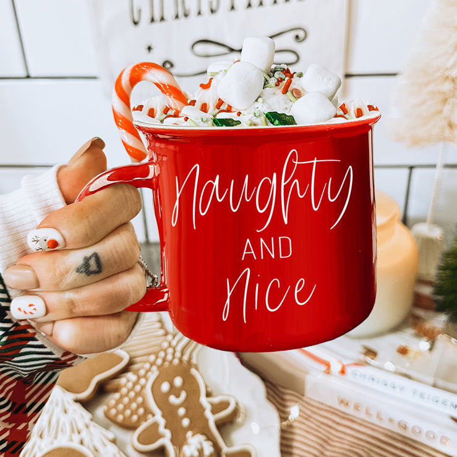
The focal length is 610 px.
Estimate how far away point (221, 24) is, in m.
0.394
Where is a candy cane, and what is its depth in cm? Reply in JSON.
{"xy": [124, 101], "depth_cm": 28.5}
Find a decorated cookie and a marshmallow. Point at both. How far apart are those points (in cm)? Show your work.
Decorated cookie: pixel (138, 378), depth ≈ 33.7 cm
Marshmallow: pixel (241, 85), depth ≈ 23.9 cm
Difference across the image ≈ 14.9 cm
Depth difference = 33.7 - 23.9 = 9.8 cm
Total distance = sqrt(difference across the image^2 + depth difference^2) = sqrt(14.9^2 + 9.8^2) = 17.8 cm
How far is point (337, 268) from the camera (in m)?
0.243
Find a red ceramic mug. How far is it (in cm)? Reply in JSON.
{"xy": [261, 232], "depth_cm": 23.3}
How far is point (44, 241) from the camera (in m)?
0.258
